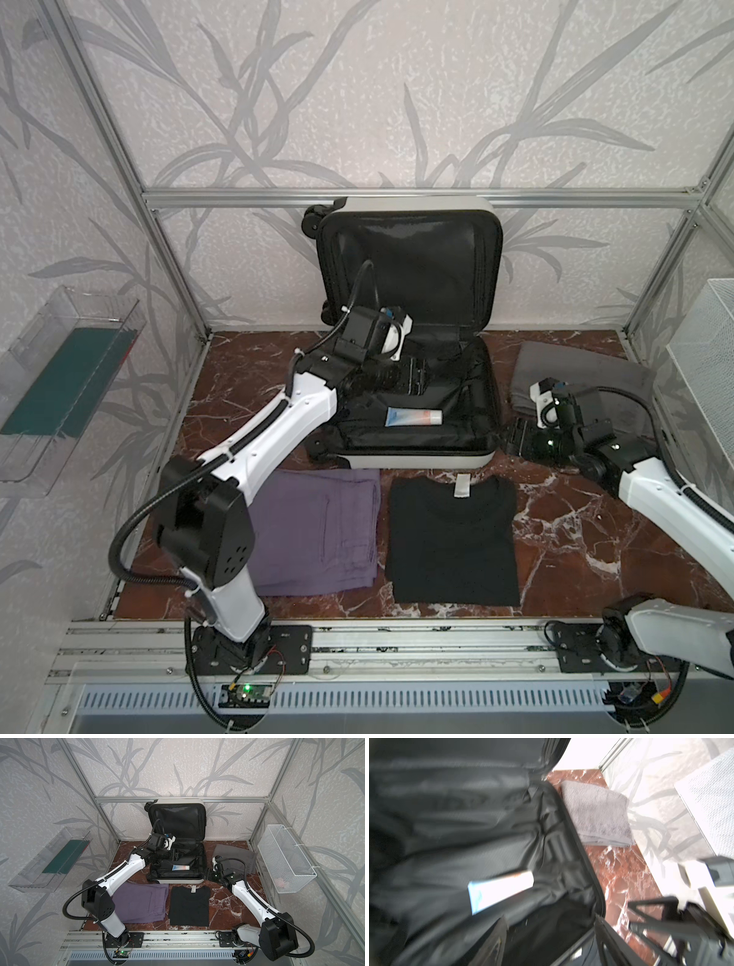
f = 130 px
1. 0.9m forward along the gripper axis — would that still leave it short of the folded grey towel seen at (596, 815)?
no
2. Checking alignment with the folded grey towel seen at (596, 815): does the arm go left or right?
Right, I think.
